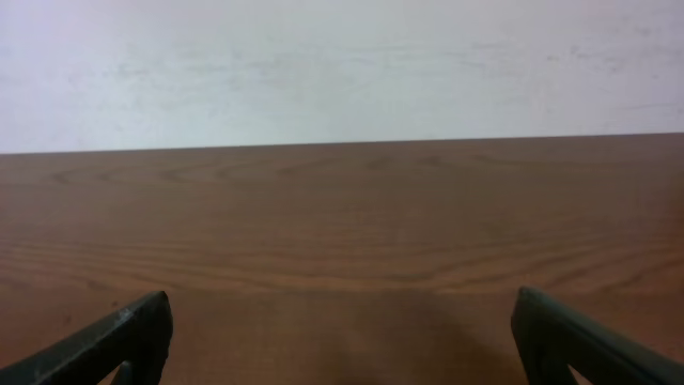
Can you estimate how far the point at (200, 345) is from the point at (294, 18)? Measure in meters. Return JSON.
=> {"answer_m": 0.457}
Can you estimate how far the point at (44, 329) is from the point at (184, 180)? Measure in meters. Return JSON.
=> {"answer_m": 0.265}
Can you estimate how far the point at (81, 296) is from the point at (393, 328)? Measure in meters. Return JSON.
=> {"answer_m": 0.298}
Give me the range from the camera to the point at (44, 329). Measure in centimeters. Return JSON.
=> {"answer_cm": 30.3}
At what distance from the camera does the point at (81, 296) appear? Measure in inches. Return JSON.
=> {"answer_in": 13.1}
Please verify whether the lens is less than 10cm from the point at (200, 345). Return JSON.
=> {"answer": false}
